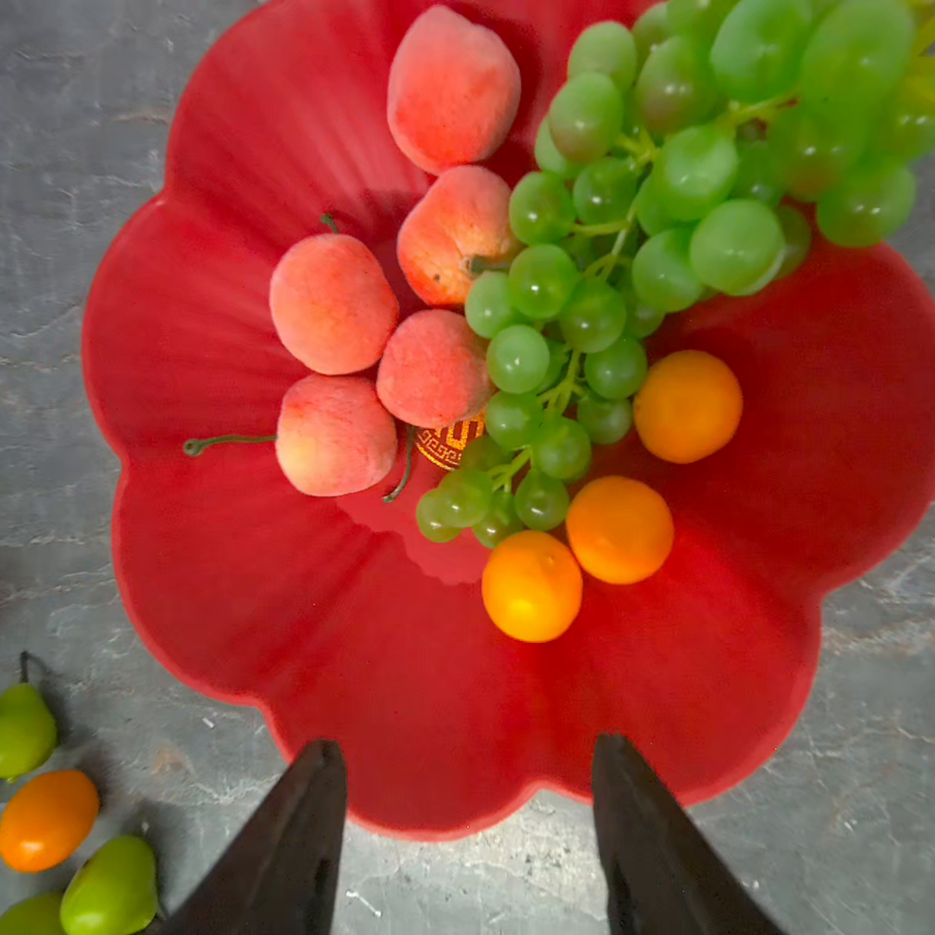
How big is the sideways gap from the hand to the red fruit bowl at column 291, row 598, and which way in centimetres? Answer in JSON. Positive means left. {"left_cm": 6}
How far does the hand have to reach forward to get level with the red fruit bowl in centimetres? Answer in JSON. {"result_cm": 9}
